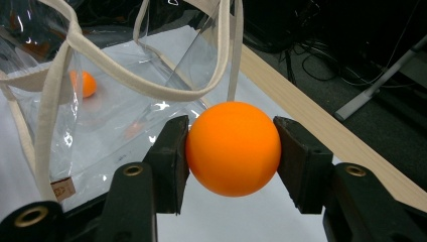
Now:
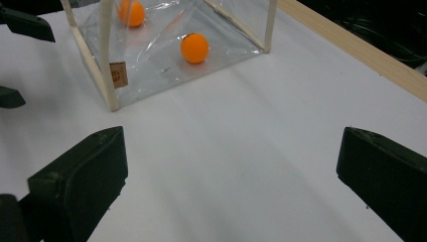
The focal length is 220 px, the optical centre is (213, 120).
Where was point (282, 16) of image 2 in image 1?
[242, 81]
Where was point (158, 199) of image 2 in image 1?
out of view
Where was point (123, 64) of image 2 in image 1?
[68, 179]
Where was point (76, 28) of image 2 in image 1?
[15, 103]
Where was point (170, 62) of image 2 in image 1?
[126, 146]
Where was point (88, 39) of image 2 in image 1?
[30, 118]
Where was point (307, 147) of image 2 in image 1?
out of view
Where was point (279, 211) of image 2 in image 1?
out of view
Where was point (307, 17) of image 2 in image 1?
[266, 76]
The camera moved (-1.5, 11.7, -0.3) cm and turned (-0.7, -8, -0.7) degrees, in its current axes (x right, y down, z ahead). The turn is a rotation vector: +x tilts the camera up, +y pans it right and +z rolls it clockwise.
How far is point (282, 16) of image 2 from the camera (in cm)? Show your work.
In image 1: (242, 81)
Lens distortion: small
With the camera's turn undone = (242, 81) rotated by (0.7, 8, 0.7) degrees = (275, 78)
Parallax in y = 78 - 16 = 62 px
Pixels from centre = 78 - 120 = -42 px
Depth = (focal length * move down - pixels from centre * move ahead) / parallax = (220 * 11.7 - (-42) * (-0.3)) / 62 = (2574 - 12.6) / 62 = 2561.4 / 62 = 41.3 cm
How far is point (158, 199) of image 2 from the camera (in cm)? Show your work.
In image 1: out of view, so can't triangulate
Depth by eye ~ 20.7 cm
